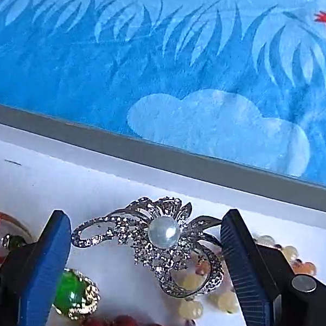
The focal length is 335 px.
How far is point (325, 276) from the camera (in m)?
0.126
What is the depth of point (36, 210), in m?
0.153
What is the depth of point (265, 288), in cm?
7.6
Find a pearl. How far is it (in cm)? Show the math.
Pixel: (160, 240)
Endpoints: (156, 246), (171, 216)
Span in pixels = √((171 − 156)² + (246 − 216)²) = 34 px
Real span ≈ 1.2 cm
Distance = focal length × real span / span in pixels = 335 × 1.2 / 34 = 11.8 cm
